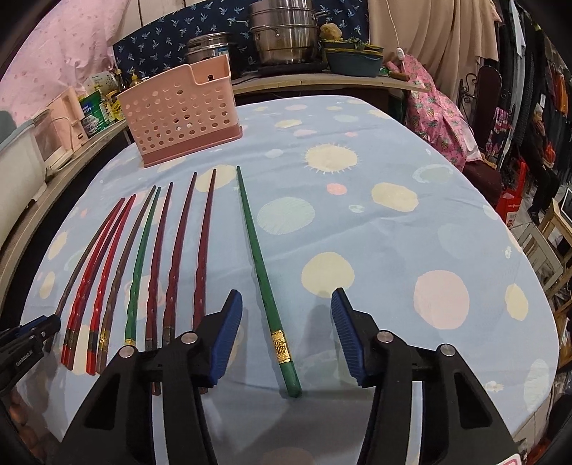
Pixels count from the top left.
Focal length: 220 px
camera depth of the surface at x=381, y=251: 6.0 in
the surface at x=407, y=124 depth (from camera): 29.9 in
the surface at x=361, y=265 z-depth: 5.8 in
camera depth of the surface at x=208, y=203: 8.4 in
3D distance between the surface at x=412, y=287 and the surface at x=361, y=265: 1.6 in
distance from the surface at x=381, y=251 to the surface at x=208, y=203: 6.6 in
